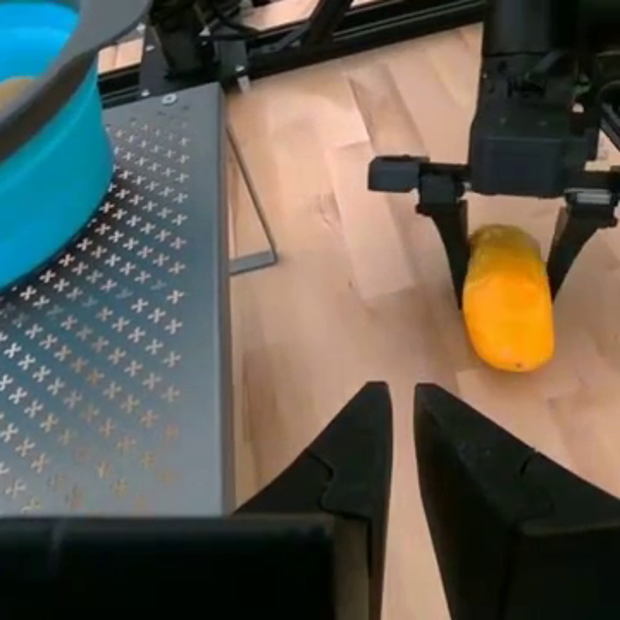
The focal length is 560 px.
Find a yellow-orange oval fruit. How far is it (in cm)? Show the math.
Location: (507, 290)
Opposite edges: (464, 300), (550, 296)
Size in pixels = sqrt((550 - 464)**2 + (300 - 296)**2) = 86 px
Actual size ~ 5.1 cm
Distance from the camera = focal length * actual size / size in pixels = 560 * 5.1 / 86 = 33.2 cm
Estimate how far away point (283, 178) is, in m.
0.52
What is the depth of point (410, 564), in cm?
29.7
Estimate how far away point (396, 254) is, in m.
0.43
